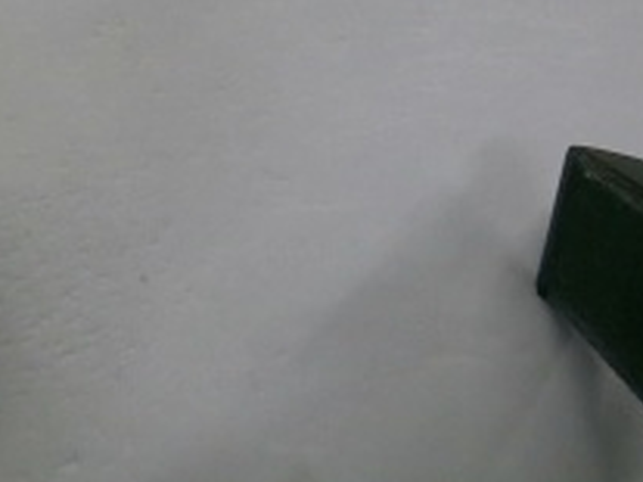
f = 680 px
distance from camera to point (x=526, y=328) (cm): 10.5
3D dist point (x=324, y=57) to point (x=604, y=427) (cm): 7.0
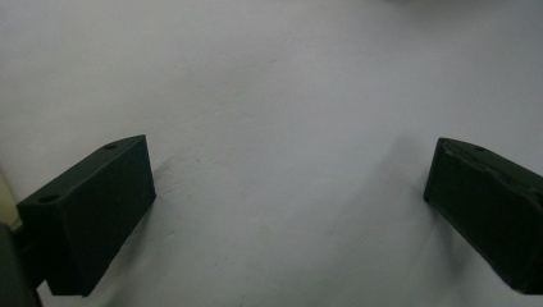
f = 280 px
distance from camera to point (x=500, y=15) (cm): 13.8
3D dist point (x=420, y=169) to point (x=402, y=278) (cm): 3.9
